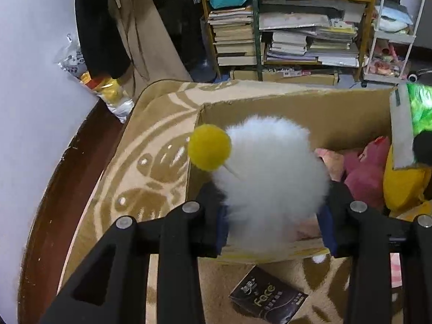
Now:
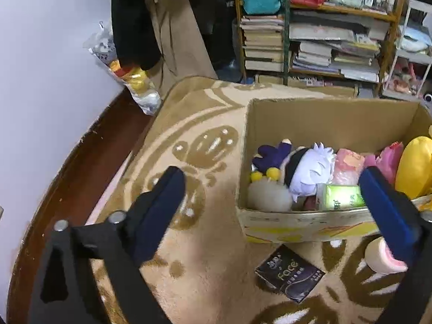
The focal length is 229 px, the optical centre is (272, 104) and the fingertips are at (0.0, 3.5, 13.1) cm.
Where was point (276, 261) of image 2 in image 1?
[250, 286]
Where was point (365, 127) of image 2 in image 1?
[340, 122]
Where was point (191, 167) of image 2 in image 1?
[156, 182]
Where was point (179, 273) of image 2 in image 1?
[153, 299]
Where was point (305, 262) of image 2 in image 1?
[284, 284]
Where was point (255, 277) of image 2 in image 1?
[231, 302]
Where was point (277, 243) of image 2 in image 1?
[250, 264]
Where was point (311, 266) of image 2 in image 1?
[291, 289]
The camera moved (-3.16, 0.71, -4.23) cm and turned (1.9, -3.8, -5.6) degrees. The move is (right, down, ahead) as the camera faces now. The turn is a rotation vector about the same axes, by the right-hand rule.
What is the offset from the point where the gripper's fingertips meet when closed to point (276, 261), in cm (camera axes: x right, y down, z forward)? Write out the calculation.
In image 1: (250, 286)
Lens distortion: too large to triangulate
Depth ≈ 20.8 cm
Right of the camera ≈ 0.4 cm
Down from the camera ≈ 17.1 cm
Offset = (right, down, depth) - fingertips = (0.4, 17.1, 20.8) - (0.0, 3.5, 13.1) = (0.4, 13.6, 7.7) cm
Between the fingers? no
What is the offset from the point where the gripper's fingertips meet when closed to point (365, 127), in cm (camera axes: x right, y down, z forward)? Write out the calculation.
In image 1: (340, 122)
Lens distortion: too large to triangulate
Depth ≈ 30.4 cm
Right of the camera ≈ 13.0 cm
Down from the camera ≈ 3.2 cm
Offset = (right, down, depth) - fingertips = (13.0, 3.2, 30.4) - (0.0, 3.5, 13.1) = (13.0, -0.3, 17.3) cm
Between the fingers? no
